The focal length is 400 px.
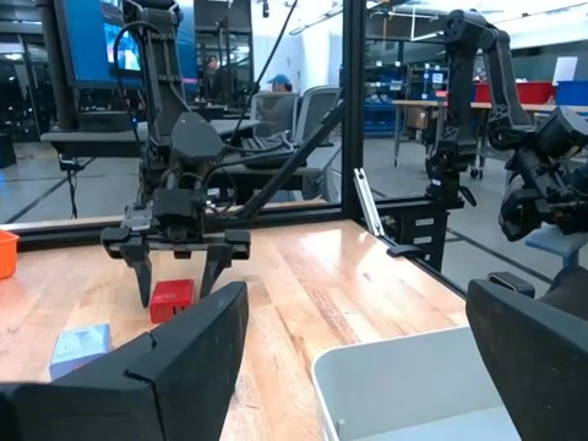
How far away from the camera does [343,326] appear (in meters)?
0.45

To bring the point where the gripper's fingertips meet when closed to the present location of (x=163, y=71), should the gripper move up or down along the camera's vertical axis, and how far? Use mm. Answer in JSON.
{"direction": "up", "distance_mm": 233}

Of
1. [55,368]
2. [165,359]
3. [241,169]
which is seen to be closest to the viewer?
[165,359]

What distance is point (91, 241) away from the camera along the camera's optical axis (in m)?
0.72

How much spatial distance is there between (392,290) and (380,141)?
489.3 centimetres

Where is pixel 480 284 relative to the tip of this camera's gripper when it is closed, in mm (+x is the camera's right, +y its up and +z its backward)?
(30, 4, 12)

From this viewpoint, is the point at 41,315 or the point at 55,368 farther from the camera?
the point at 41,315

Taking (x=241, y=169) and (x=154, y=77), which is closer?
(x=154, y=77)

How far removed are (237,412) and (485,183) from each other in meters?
5.04

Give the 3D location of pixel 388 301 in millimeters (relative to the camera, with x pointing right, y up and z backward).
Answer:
(122, -104, -499)

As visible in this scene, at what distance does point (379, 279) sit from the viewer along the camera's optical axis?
564 millimetres

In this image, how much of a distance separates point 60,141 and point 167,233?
84.6 centimetres

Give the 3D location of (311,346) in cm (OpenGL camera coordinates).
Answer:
(1.9, -13.2, -41.5)

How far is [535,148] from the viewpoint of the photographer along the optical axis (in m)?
0.64

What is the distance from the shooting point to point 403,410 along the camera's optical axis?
0.991 feet

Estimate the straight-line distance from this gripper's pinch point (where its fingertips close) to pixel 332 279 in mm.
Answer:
465

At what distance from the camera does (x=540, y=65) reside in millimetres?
4430

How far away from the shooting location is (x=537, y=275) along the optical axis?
2.52m

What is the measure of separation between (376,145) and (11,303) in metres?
4.93

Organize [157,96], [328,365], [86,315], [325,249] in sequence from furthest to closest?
[325,249]
[157,96]
[86,315]
[328,365]

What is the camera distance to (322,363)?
0.895 feet

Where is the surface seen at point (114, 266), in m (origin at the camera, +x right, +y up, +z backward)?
(-0.275, -0.071, -0.626)

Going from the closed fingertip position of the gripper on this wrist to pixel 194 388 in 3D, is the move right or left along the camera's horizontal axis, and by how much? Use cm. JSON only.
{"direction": "left", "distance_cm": 3.5}

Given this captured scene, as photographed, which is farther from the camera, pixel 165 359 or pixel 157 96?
pixel 157 96

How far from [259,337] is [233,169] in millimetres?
714

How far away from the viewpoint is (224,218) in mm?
785

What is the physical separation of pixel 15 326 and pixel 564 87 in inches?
136.22
